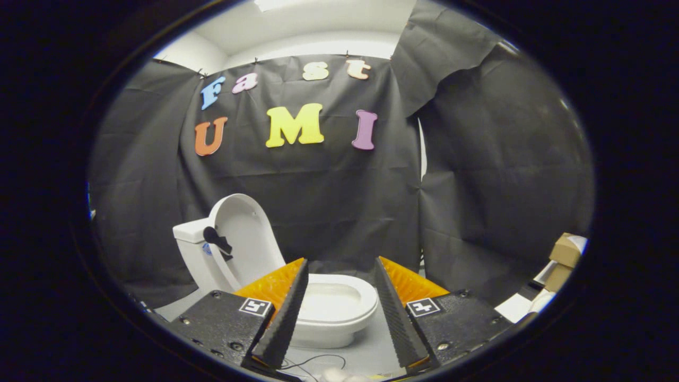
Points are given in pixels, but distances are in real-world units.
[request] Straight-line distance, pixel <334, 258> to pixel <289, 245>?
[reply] 36.9 cm.
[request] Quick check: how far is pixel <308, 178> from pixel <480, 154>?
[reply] 101.8 cm.
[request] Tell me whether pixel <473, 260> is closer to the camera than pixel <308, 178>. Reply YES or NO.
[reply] YES.
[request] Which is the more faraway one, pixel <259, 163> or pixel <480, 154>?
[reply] Pixel <259, 163>.
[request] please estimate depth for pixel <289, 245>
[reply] 120.6 cm.
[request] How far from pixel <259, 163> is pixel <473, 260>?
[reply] 141.9 cm.
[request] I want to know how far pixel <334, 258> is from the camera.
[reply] 123.7 cm.
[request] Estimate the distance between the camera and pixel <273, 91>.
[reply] 101.2 cm.
